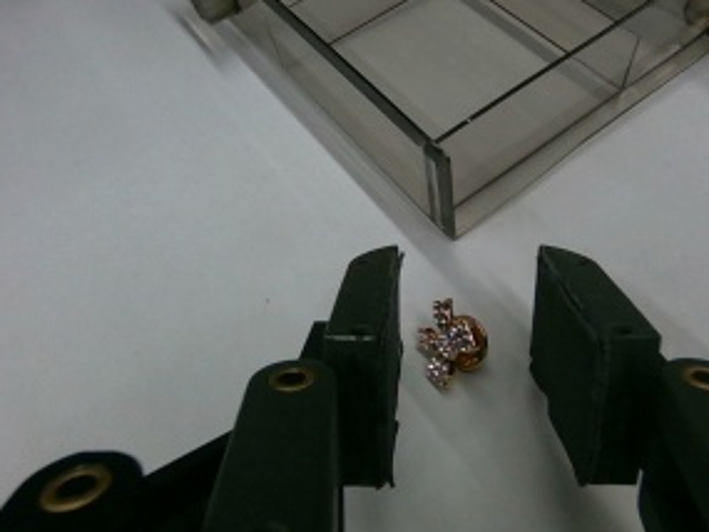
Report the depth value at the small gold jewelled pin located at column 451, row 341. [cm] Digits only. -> 11
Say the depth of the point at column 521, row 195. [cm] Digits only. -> 13
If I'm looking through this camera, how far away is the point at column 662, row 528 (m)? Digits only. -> 0.06
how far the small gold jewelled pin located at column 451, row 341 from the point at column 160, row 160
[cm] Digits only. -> 10
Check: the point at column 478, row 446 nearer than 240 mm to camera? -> Yes.
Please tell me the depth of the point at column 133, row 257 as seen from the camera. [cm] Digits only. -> 14
